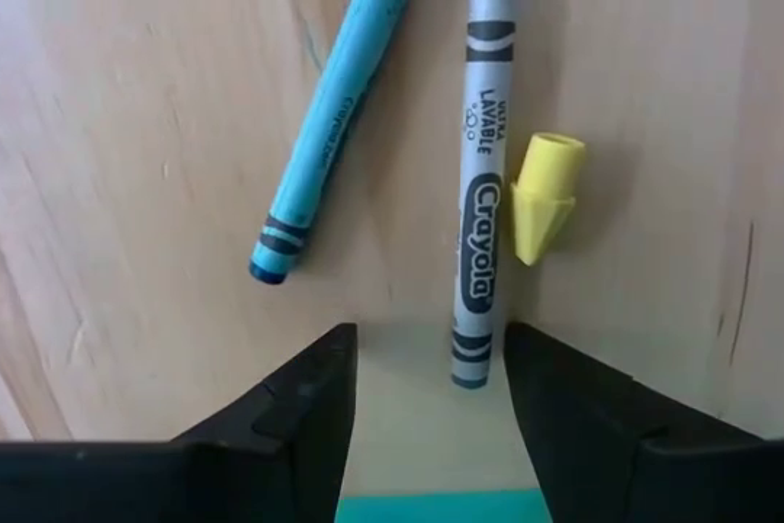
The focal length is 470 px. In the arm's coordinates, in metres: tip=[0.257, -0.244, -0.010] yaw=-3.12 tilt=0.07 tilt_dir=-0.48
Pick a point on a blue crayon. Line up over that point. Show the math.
Blue crayon: at (266, 266)
Going straight down, the gripper lands at: (437, 347)
Gap right in the picture ≈ -0.036 m
Gap up in the picture ≈ 0.022 m
Picture right, in the arm's axes = (cos(yaw), sin(yaw)) = (cos(-3.12), sin(-3.12)) = (-1.000, -0.022)
Picture up, in the arm's axes = (-sin(yaw), cos(yaw)) = (0.022, -1.000)
Move = gap right × picture right + gap up × picture up = -0.036 × (-1.000, -0.022) + 0.022 × (0.022, -1.000) = (0.036, -0.021) m
Goal = tip + move = (0.257, -0.244) + (0.036, -0.021) = (0.293, -0.265) m
Length of the move = √(0.036² + (-0.021)²) = 0.042 m
Lined up before moving (within 0.02 m)? 0.042 ≥ 0.02, so no
